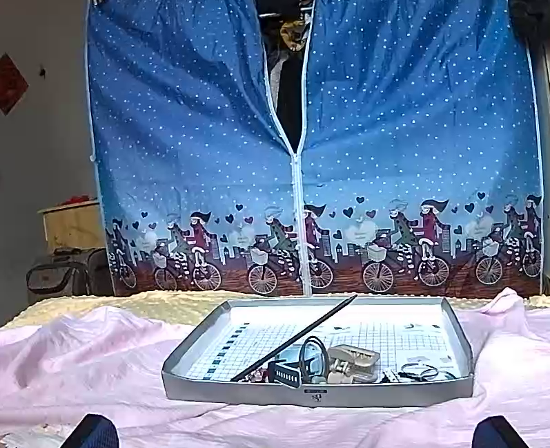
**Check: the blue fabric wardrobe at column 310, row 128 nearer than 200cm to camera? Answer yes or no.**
yes

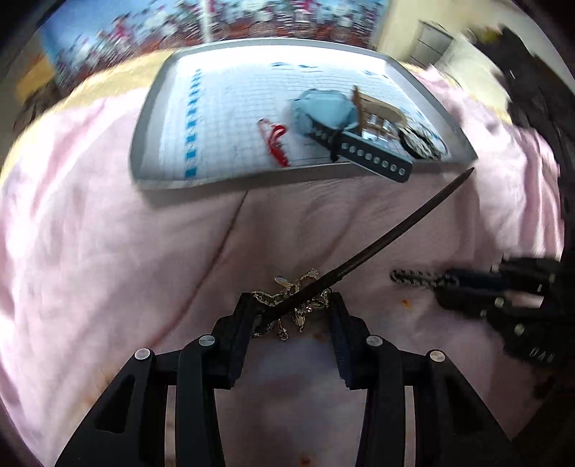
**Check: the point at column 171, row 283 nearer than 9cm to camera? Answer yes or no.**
no

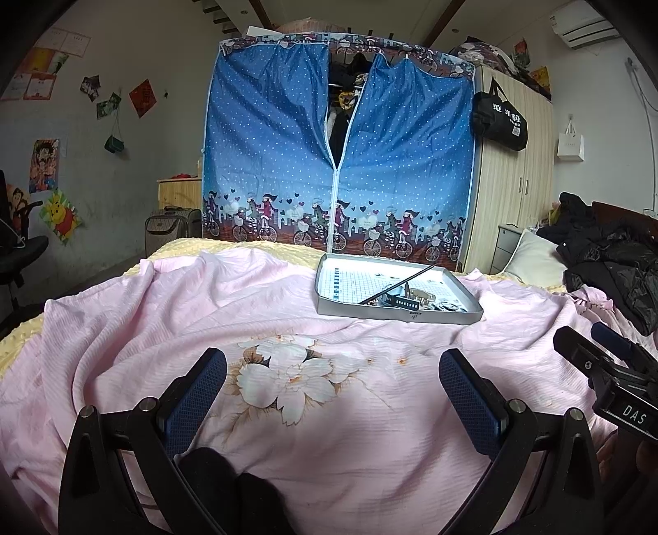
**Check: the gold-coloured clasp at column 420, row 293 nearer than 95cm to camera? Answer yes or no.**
yes

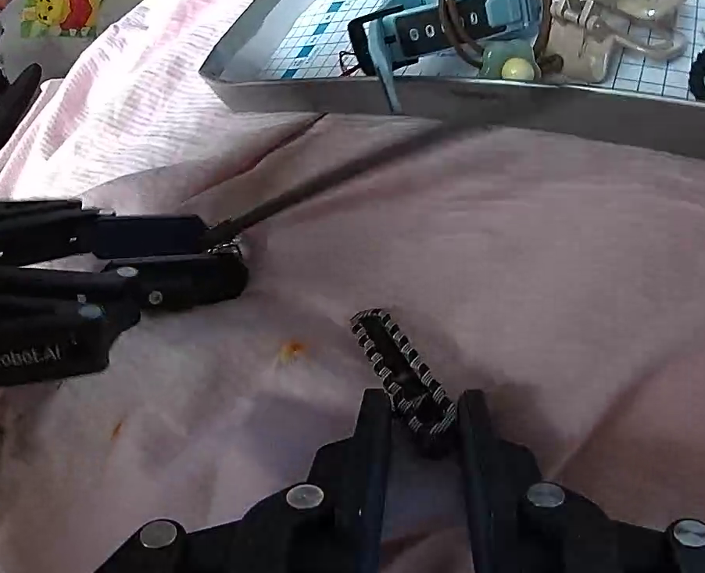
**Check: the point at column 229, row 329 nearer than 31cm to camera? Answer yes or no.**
yes

